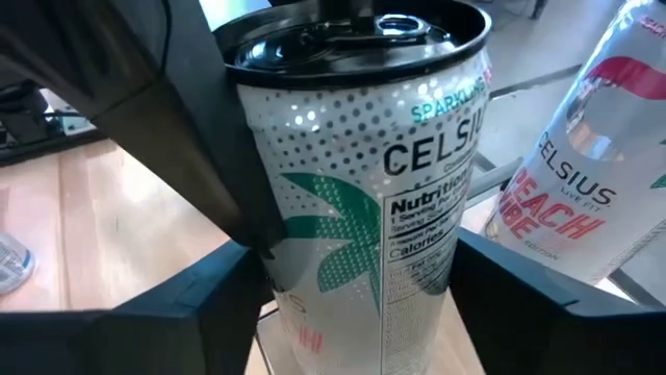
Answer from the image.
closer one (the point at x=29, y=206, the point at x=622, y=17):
The point at x=622, y=17
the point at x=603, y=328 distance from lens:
2.1 in
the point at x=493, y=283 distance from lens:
3.1 in
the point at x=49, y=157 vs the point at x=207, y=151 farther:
The point at x=49, y=157
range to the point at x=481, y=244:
3.5 in
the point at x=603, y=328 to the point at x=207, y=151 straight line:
2.7 in
